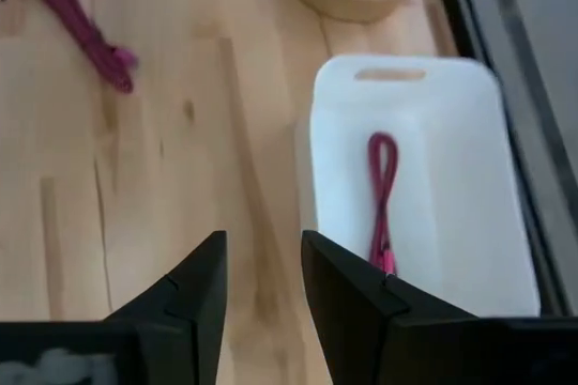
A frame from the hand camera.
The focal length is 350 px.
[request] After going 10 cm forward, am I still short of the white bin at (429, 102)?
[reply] yes
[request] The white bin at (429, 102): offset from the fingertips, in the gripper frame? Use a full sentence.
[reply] The fingertips will meet the white bin at (429, 102) after a gripper-frame move of 15.4 cm right, 2.3 cm up and 21.1 cm forward.
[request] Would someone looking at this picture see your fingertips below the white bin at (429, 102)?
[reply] Yes.
